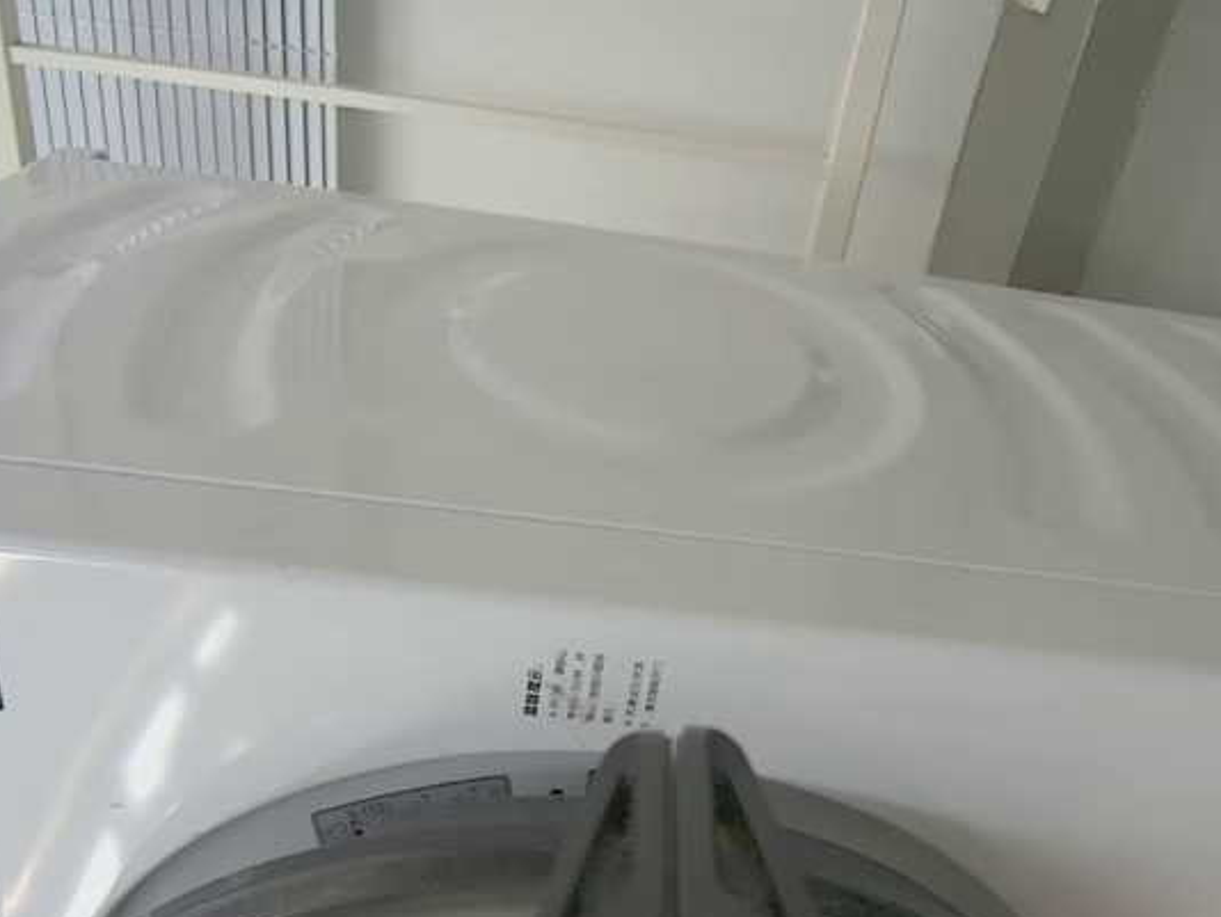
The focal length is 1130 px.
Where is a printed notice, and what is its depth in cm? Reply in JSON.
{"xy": [595, 689], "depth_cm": 35.7}
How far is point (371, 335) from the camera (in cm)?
49.1
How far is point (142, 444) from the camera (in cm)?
38.8
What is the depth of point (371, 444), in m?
0.411
